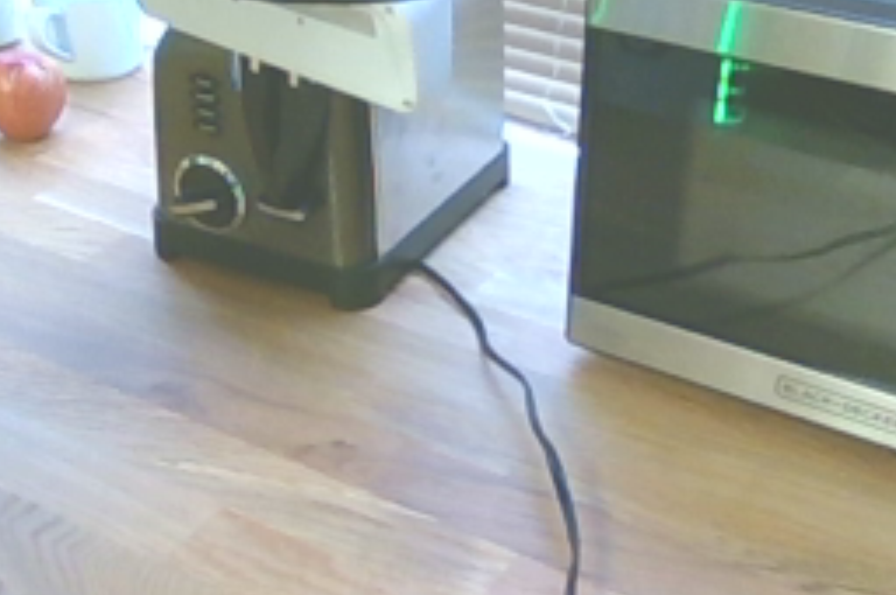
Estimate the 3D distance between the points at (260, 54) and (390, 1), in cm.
10.9
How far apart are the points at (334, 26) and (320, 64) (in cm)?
2.7
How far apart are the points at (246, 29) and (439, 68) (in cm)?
12.0
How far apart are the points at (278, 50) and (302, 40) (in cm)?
2.0
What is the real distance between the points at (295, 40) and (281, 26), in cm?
1.1
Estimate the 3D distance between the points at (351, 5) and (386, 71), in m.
0.039
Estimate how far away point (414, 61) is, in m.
0.720
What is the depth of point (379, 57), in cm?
73.6
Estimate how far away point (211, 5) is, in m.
0.781
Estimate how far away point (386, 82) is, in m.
0.741
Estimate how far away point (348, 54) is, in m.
0.746
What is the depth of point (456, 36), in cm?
73.8
